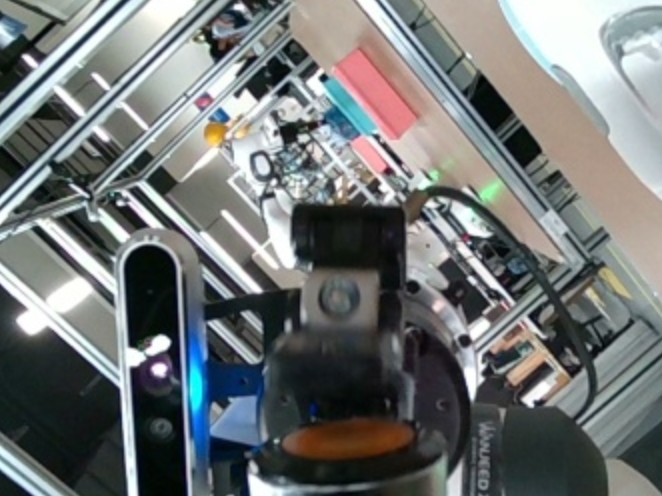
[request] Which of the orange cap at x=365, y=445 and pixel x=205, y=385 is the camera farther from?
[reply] Pixel x=205, y=385.
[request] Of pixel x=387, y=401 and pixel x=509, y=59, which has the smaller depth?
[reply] Pixel x=387, y=401.
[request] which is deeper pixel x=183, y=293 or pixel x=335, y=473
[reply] Pixel x=183, y=293.
